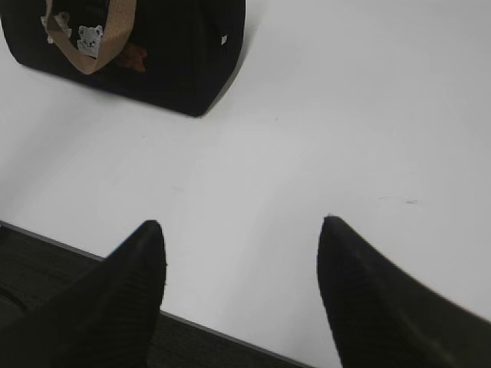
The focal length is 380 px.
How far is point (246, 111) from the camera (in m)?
0.45
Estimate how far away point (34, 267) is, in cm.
102.8
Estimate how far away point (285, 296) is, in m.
0.33
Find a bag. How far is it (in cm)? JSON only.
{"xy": [167, 54], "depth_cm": 38.9}
